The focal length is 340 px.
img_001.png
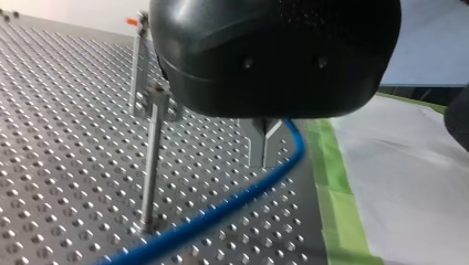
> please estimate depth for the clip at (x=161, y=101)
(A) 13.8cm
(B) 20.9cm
B
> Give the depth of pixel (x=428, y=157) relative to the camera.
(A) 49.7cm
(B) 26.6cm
A
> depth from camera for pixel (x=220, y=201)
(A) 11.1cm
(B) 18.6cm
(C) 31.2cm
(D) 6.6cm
C
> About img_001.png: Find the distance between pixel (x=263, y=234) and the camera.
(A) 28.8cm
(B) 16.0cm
A
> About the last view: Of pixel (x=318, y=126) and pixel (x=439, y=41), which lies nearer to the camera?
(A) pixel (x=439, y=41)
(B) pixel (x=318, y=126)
B
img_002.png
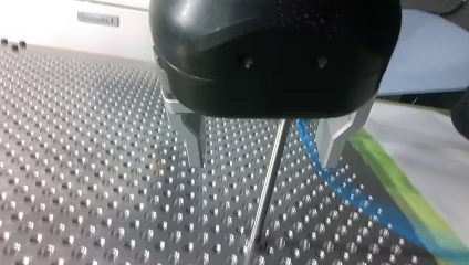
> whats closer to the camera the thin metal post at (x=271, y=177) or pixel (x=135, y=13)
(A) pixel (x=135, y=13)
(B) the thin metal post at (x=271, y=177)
B
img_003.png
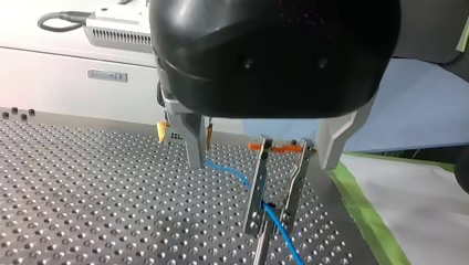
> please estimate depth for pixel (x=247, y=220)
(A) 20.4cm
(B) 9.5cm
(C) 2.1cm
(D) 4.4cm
A
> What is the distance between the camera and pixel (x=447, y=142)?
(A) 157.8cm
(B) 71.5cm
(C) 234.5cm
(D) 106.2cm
B
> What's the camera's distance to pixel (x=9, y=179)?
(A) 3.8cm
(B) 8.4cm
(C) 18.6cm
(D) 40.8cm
D
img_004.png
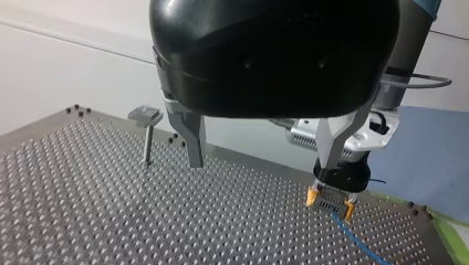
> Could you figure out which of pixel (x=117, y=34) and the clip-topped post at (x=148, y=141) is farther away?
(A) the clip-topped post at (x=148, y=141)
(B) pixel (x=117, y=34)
B
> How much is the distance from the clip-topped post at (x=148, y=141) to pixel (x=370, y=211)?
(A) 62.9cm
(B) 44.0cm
B
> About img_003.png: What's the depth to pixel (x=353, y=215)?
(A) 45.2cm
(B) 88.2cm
A
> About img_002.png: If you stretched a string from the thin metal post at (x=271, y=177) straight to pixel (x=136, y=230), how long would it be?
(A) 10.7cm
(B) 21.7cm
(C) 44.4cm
A
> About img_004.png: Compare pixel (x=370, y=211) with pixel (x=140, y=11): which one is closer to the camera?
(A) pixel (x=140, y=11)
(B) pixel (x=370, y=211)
B
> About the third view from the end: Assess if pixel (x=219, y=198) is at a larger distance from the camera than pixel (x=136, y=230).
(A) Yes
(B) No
A
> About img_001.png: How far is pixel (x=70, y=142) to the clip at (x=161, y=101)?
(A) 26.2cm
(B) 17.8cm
B
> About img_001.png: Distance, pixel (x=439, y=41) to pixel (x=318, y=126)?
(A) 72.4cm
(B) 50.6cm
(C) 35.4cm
B
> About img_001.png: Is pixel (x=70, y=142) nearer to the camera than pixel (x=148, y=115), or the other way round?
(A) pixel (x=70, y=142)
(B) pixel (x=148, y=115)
B
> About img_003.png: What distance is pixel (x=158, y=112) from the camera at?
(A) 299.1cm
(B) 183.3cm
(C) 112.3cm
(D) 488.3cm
C
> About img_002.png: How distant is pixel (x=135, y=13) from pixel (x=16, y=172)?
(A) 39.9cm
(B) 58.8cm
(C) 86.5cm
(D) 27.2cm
C
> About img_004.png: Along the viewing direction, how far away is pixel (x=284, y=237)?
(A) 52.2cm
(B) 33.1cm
A
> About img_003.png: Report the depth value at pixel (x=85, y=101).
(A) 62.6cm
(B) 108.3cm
B
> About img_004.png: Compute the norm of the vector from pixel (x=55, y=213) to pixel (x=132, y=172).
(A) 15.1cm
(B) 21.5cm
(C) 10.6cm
A
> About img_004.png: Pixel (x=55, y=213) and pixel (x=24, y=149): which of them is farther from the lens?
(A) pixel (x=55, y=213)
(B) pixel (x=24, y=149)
B
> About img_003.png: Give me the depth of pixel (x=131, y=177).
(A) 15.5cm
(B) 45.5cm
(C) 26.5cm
B
